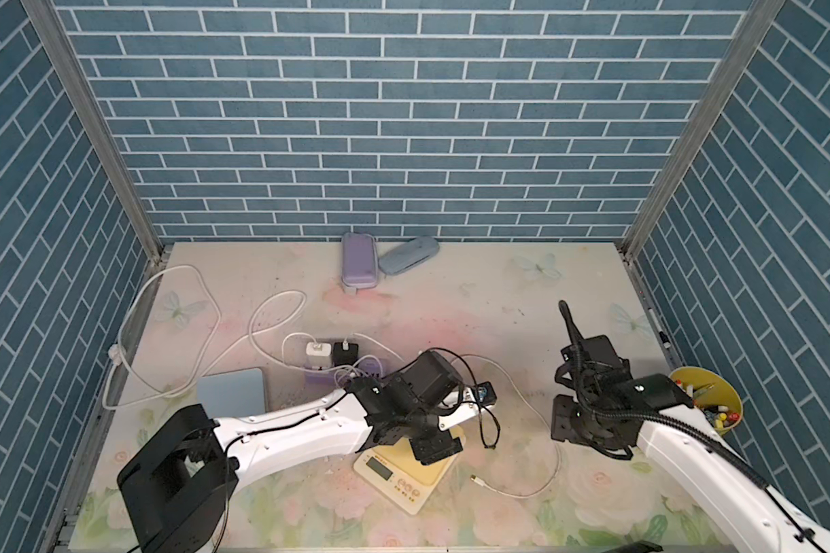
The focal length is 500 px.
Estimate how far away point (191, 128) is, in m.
1.014
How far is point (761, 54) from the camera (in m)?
0.865
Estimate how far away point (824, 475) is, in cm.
74.1
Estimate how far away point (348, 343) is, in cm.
94.1
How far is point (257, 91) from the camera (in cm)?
96.1
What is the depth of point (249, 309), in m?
1.116
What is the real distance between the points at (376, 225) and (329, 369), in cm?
41.5
